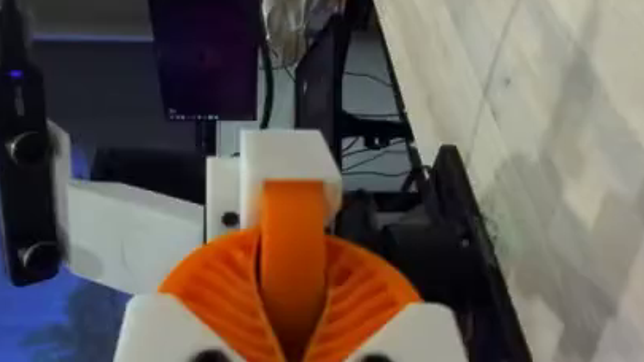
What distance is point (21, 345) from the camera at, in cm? Roughly 213.6 cm from the viewpoint.
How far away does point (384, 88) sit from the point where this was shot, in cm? It's about 249.5 cm away.
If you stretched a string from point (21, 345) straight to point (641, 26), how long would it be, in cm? I'd say 237.5 cm.
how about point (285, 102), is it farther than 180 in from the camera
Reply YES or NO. NO
